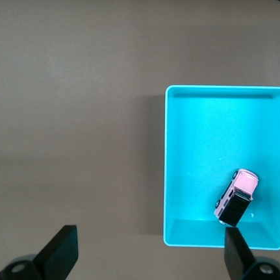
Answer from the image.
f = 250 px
**Question:** L/R offset to the jeep seen at 237,196 from the tips? Use inches. Leave out the unit. Count right as positive.
**Answer:** 6.1

**Question:** Is 6.8 in more than the distance from the fingertips to the bin seen at 221,140? Yes or no?
**Answer:** No

**Question:** How far does the hand have to reach forward to get level with the jeep seen at 237,196? Use inches. Leave out the unit.
**Answer:** 13.8

